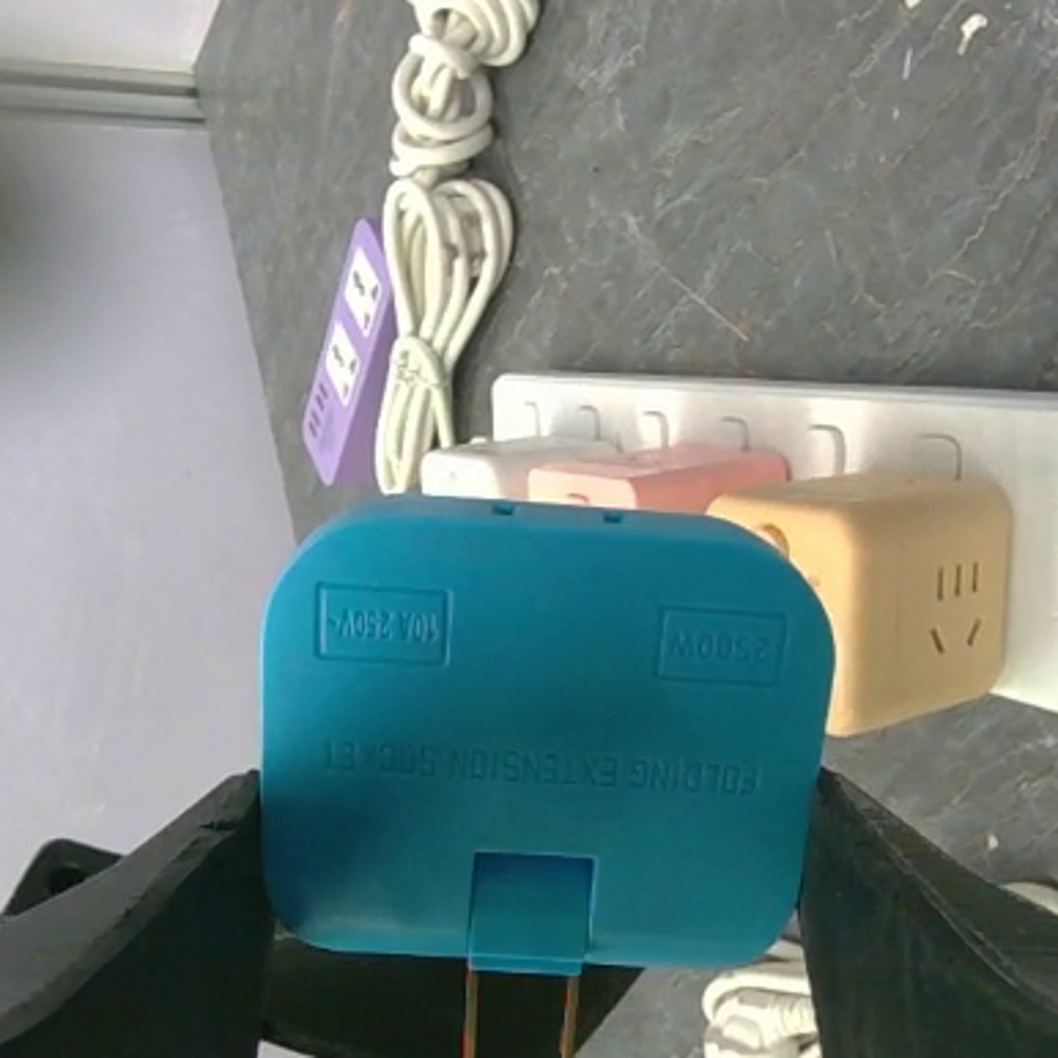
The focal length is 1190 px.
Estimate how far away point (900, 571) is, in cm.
27.6
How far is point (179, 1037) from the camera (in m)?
0.102
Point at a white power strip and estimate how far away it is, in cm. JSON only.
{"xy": [1042, 522], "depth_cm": 29.5}
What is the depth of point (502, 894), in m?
0.138
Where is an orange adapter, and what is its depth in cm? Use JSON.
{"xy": [892, 593], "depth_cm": 27.6}
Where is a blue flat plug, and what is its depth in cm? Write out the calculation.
Position in the image: (541, 727)
Opposite edges: (261, 719), (819, 760)
Span in pixels = sqrt((819 - 261)**2 + (760 - 719)**2) = 560 px
Real span ~ 6.2 cm
Depth = focal length * real span / span in pixels = 1190 * 6.2 / 560 = 13.2 cm
